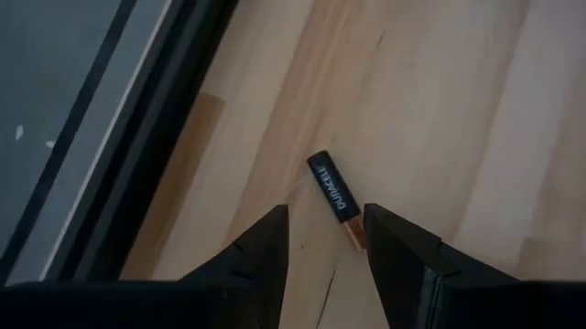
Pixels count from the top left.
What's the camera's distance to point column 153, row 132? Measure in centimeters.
Its depth is about 13.5 centimeters.
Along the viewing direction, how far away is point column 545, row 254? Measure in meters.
About 0.109 meters from the camera.
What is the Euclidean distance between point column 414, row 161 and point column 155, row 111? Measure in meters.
I get 0.115 meters.
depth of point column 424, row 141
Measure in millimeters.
Around 123 millimeters.
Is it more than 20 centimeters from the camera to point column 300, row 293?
no
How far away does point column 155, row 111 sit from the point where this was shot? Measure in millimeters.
Close to 133 millimeters.
